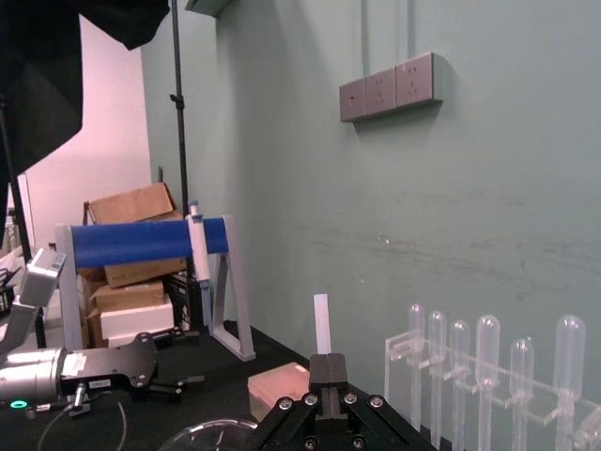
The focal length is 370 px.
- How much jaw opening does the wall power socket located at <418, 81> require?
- It measures about 8.9 cm.
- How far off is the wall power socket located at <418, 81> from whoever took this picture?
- Close to 71.0 cm.
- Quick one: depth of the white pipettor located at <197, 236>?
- Roughly 65.7 cm.
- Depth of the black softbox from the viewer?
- Approximately 111.8 cm.
